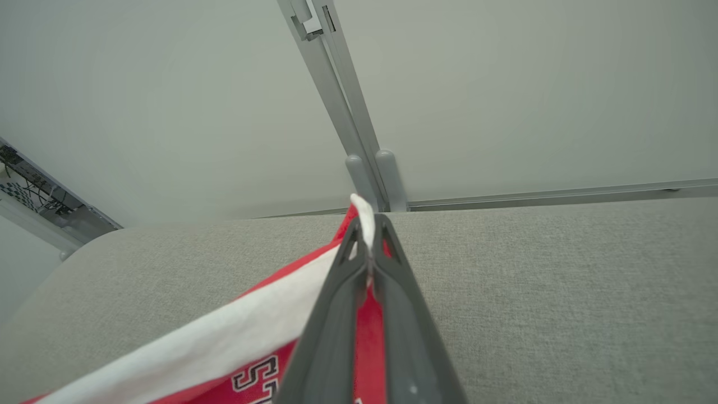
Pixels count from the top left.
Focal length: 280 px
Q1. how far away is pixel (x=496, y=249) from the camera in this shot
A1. roughly 21.2 centimeters

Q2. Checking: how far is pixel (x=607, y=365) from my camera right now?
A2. roughly 13.9 centimeters

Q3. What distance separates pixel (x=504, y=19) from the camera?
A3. roughly 35.7 centimeters

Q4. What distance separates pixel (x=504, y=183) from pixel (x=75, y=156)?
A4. roughly 111.8 centimeters

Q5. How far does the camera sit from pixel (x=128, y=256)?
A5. roughly 35.8 centimeters

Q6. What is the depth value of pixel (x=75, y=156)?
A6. roughly 75.1 centimeters

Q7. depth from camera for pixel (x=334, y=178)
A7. roughly 64.1 centimeters

